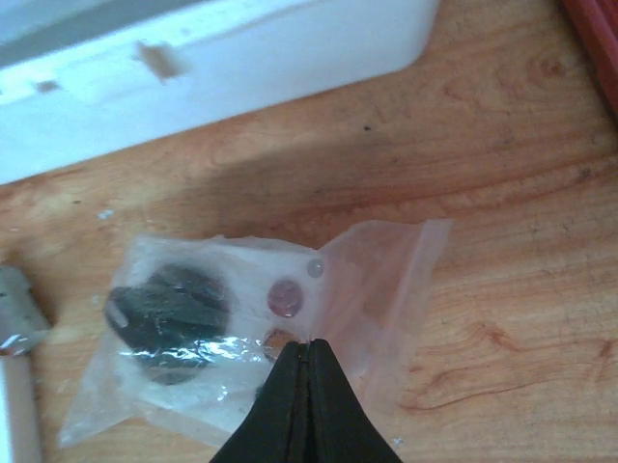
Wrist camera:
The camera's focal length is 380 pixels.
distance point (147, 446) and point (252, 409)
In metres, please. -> Approximately 0.138 m
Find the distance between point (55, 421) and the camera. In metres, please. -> Approximately 0.175 m
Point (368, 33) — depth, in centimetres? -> Approximately 14.6 cm
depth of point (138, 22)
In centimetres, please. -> Approximately 12.0 cm
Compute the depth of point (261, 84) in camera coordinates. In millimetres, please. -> Approximately 165 mm
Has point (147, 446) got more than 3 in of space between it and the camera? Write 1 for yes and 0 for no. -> 1
